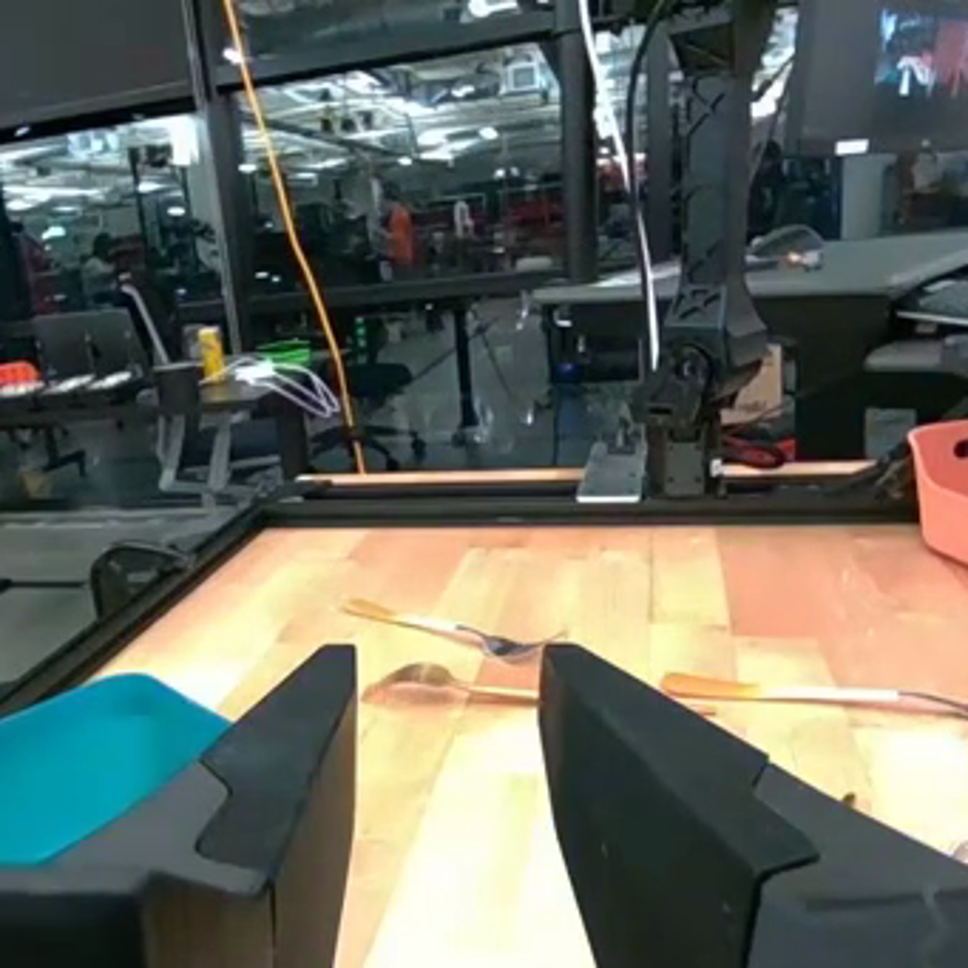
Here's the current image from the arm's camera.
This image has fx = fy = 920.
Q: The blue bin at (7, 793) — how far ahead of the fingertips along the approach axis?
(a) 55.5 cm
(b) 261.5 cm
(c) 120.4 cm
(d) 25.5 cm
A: (d) 25.5 cm
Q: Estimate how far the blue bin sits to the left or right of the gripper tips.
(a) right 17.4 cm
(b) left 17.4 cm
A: (b) left 17.4 cm
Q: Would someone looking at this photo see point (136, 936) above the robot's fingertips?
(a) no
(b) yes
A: (a) no
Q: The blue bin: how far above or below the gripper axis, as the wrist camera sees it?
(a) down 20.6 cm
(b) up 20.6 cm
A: (a) down 20.6 cm
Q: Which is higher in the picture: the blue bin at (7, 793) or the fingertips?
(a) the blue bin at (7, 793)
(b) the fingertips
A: (b) the fingertips
